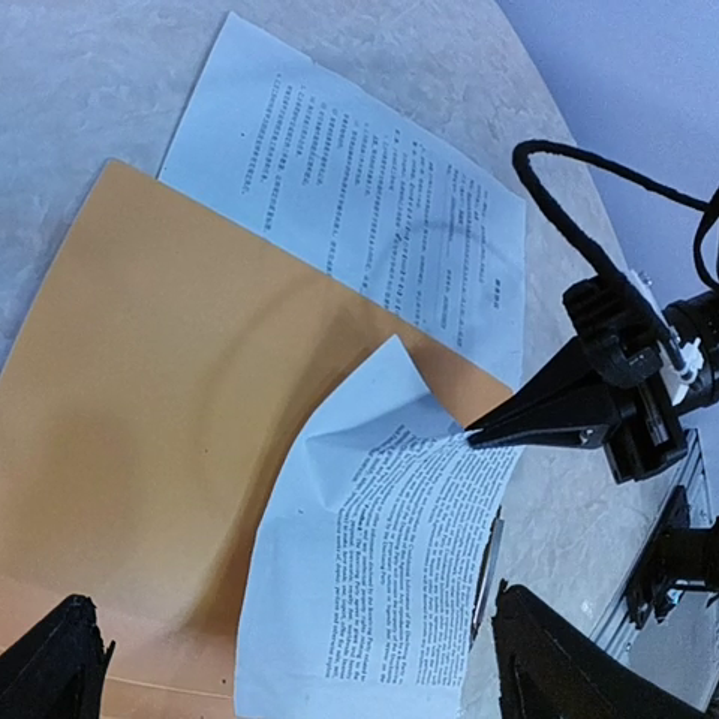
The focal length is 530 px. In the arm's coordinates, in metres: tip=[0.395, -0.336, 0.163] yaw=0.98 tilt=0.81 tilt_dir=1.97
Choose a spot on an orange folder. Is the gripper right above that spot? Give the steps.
Orange folder: at (179, 348)
Going straight down, the gripper lands at: (128, 534)
Offset right in the image ~ 0.024 m
Offset up in the image ~ 0.087 m
Image right, in the arm's axes = (cos(yaw), sin(yaw)) = (cos(0.98), sin(0.98)) = (0.557, 0.830)
Image up, in the arm's axes = (-sin(yaw), cos(yaw)) = (-0.830, 0.557)
Move = offset right * image right + offset up * image up = 0.024 * (0.557, 0.830) + 0.087 * (-0.830, 0.557) = (-0.059, 0.068) m
Goal = tip + move = (0.395, -0.336) + (-0.059, 0.068) = (0.336, -0.268) m
Distance to move = sqrt((-0.059)**2 + 0.068**2) = 0.090 m
Lined up (within 0.02 m)? 0.090 >= 0.02, so no
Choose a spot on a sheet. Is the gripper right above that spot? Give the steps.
Sheet: at (282, 146)
Going straight down, the gripper lands at: (128, 534)
Offset right in the image ~ 0.081 m
Offset up in the image ~ 0.216 m
Image right, in the arm's axes = (cos(yaw), sin(yaw)) = (cos(0.98), sin(0.98)) = (0.557, 0.830)
Image up, in the arm's axes = (-sin(yaw), cos(yaw)) = (-0.830, 0.557)
Move = offset right * image right + offset up * image up = 0.081 * (0.557, 0.830) + 0.216 * (-0.830, 0.557) = (-0.134, 0.188) m
Goal = tip + move = (0.395, -0.336) + (-0.134, 0.188) = (0.261, -0.148) m
Distance to move = sqrt((-0.134)**2 + 0.188**2) = 0.231 m
Lined up (within 0.02 m)? 0.231 >= 0.02, so no
